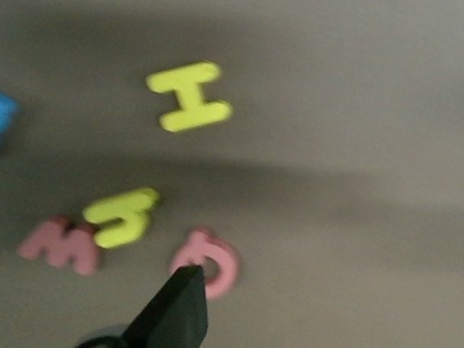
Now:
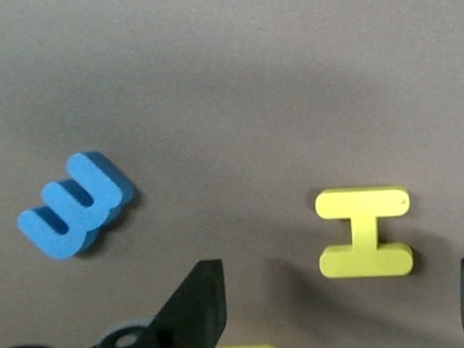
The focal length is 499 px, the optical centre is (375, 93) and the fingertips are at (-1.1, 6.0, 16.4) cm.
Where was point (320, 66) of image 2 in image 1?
out of view
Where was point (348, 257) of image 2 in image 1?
[182, 116]
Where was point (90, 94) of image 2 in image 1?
out of view
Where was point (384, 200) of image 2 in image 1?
[199, 72]
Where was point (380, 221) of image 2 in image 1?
[199, 85]
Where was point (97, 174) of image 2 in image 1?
out of view
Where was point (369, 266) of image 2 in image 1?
[199, 118]
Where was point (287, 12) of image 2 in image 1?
out of view
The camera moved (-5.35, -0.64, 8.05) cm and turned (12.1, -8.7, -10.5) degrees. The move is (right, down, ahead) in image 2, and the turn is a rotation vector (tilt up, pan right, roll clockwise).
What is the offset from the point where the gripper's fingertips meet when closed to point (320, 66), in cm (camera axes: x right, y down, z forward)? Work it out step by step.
In image 1: out of view, so can't triangulate
Depth: about 17.5 cm
Right of the camera = (x - centre x) * depth / focal length = (320 - 375) * 17.5 / 499 = -1.9 cm
Down from the camera = (y - centre y) * depth / focal length = (66 - 93) * 17.5 / 499 = -0.9 cm
Offset = (right, down, depth) - fingertips = (-1.9, -0.9, 17.5) - (-1.1, 6.0, 16.4) = (-0.8, -6.9, 1.1) cm
Is that point where the fingertips would close? no
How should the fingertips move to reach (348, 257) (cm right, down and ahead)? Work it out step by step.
In image 1: (182, 116)
Lens distortion: small
With the camera's turn undone = (182, 116) rotated by (-12.1, 8.7, 10.5) degrees = (251, 192)
Parallax in x = 251 - 348 = -97 px
Pixels from centre = 251 - 375 = -124 px
Depth = (focal length * move right - pixels from centre * move ahead) / parallax = (499 * (-5.35) - (-124) * 8.05) / (-97) = (-2669.65 - (-998.2)) / (-97) = -1671.45 / (-97) = 17.2 cm
Right of the camera = (x - centre x) * depth / focal length = (348 - 375) * 17.2 / 499 = -0.9 cm
Down from the camera = (y - centre y) * depth / focal length = (257 - 93) * 17.2 / 499 = 5.7 cm
Offset = (right, down, depth) - fingertips = (-0.9, 5.7, 17.2) - (-1.1, 6.0, 16.4) = (0.2, -0.3, 0.8) cm
Is that point where the fingertips would close? maybe
